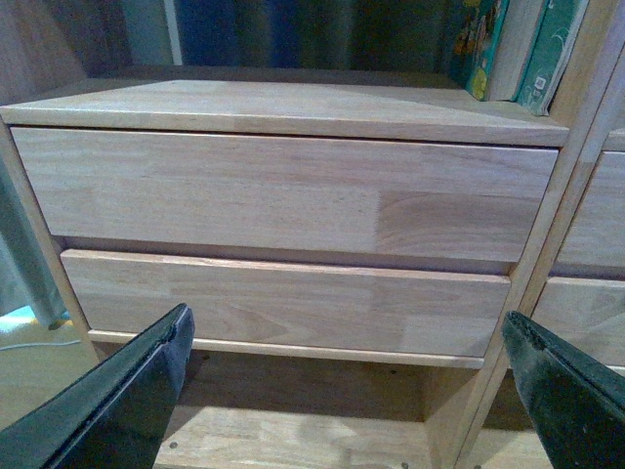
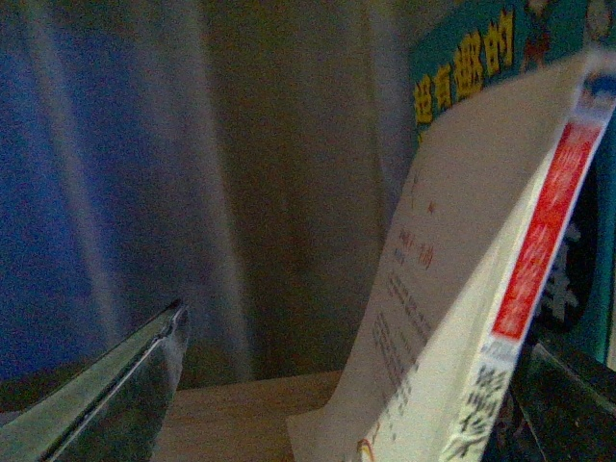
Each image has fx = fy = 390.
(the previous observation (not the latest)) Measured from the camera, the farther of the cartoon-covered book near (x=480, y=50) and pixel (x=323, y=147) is the cartoon-covered book near (x=480, y=50).
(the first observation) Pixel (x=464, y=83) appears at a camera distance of 51.1 centimetres.
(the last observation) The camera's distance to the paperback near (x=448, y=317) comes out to 10.5 centimetres.
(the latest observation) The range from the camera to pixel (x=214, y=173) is 40.0 centimetres.
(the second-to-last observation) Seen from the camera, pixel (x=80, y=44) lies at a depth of 50.7 centimetres.
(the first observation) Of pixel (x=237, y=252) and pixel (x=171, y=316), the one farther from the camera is pixel (x=237, y=252).
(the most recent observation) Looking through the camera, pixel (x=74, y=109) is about 37.2 centimetres away.
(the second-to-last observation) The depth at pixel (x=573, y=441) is 7.8 centimetres.
